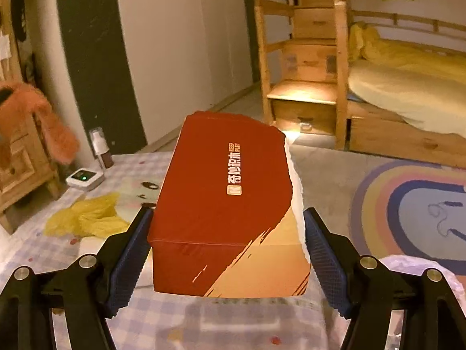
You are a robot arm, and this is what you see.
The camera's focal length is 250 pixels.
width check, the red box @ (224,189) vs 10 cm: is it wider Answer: No
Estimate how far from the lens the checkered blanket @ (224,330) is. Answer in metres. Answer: 0.193 m, roughly.
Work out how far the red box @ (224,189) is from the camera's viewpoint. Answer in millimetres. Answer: 129 mm, roughly.
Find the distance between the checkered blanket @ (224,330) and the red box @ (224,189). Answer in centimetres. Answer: About 16.4 cm apart.
